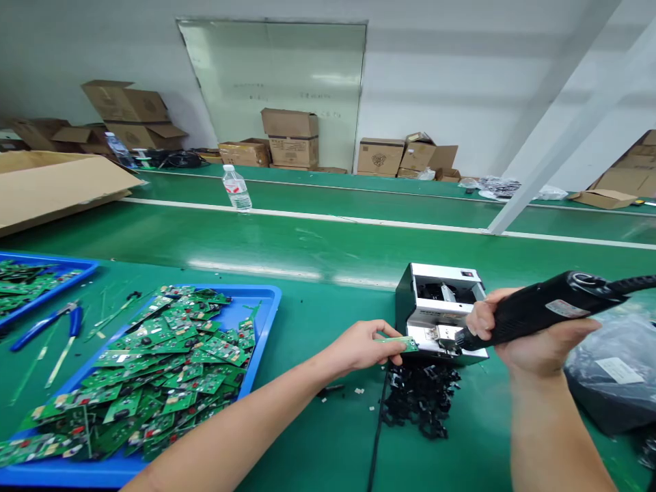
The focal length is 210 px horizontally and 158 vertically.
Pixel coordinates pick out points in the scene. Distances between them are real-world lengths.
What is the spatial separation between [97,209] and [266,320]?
1.064 meters

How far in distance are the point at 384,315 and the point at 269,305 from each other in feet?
0.805

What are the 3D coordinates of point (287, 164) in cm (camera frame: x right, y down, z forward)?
(-47.9, -133.7, 271.7)

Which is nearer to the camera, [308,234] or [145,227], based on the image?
[308,234]

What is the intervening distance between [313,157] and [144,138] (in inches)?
84.00

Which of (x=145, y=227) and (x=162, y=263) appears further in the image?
(x=145, y=227)

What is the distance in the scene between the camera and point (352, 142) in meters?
2.880

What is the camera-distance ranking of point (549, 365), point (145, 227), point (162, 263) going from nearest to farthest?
point (549, 365)
point (162, 263)
point (145, 227)

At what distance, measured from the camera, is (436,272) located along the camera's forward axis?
385 millimetres

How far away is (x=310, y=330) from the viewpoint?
433 mm

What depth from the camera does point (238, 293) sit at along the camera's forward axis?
1.646 ft

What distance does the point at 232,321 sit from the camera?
0.455m

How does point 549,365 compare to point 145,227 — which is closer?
point 549,365

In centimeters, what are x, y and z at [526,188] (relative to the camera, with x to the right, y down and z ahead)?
(64.0, -24.5, 62.8)

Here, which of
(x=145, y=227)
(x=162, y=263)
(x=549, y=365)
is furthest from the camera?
(x=145, y=227)

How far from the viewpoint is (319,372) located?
264mm

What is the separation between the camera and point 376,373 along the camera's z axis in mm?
367

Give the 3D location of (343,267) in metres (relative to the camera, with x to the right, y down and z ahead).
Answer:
(0.047, 0.083, 0.609)

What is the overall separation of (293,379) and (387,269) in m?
0.420

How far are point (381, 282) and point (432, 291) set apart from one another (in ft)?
0.440

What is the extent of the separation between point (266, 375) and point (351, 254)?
1.379 feet

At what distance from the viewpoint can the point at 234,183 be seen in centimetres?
81.7

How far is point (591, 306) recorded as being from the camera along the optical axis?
0.143 m
